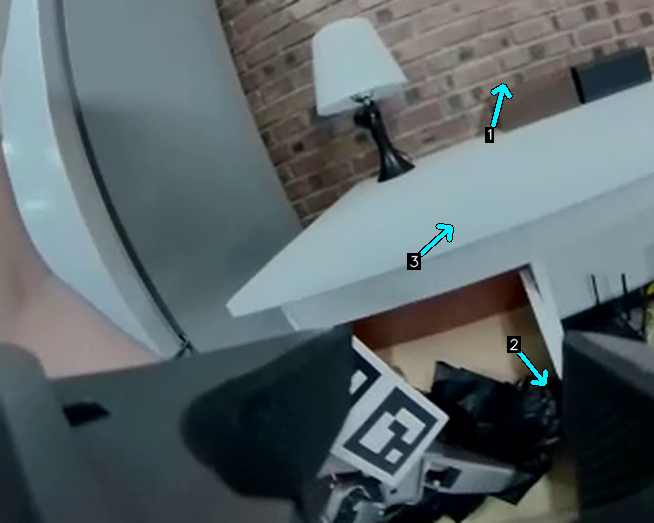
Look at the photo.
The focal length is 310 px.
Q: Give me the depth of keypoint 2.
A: 0.299 m
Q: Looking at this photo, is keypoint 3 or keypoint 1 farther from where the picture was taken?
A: keypoint 1
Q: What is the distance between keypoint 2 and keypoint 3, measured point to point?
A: 0.218 m
